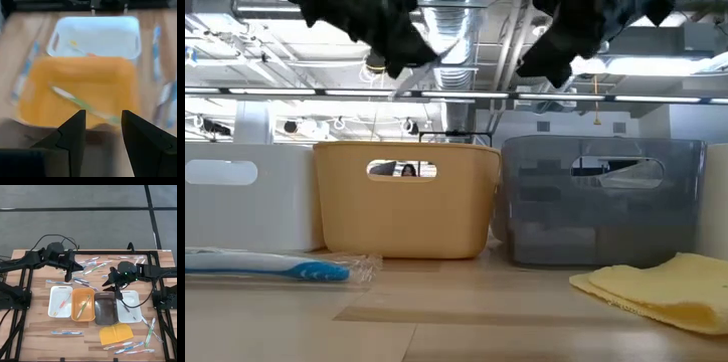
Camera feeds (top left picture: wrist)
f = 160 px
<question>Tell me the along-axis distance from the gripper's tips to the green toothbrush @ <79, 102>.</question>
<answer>8.6 in</answer>
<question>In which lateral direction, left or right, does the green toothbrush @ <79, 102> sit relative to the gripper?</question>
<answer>Left</answer>
